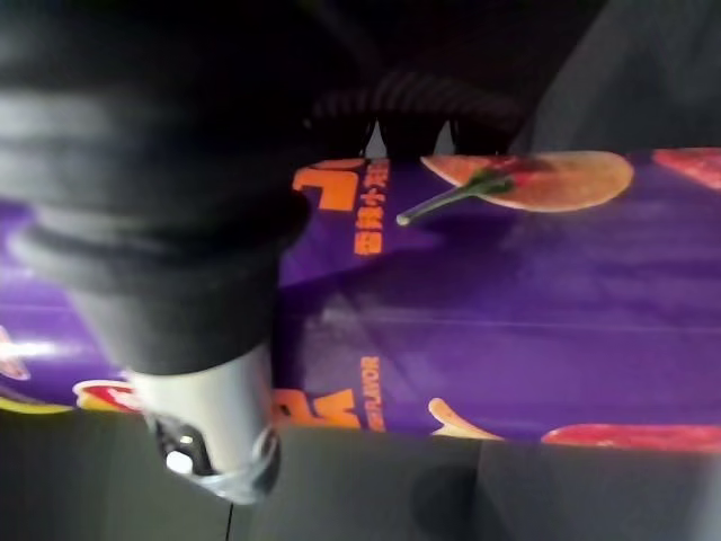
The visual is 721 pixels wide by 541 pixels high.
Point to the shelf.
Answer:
(472,496)

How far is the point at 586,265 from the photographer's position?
0.221ft

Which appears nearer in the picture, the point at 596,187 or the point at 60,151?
the point at 60,151

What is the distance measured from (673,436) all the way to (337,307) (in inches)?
2.91

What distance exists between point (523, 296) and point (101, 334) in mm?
77

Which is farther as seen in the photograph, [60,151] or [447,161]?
[447,161]

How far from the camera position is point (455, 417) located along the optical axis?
7.5cm

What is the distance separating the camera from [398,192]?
7.8 cm

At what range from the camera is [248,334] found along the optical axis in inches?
2.46

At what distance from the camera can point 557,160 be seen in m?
0.078

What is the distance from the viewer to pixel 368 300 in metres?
0.072

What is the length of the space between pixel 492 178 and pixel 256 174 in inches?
2.10

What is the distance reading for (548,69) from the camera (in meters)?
0.067

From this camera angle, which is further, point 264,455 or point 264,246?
point 264,455

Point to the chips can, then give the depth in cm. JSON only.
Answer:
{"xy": [507, 292], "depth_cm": 6.8}

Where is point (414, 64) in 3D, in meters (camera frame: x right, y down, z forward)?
(0.011, -0.040, 0.062)

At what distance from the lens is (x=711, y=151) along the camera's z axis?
0.076 m

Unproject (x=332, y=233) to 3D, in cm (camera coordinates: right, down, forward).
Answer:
(-0.4, -1.1, 7.6)
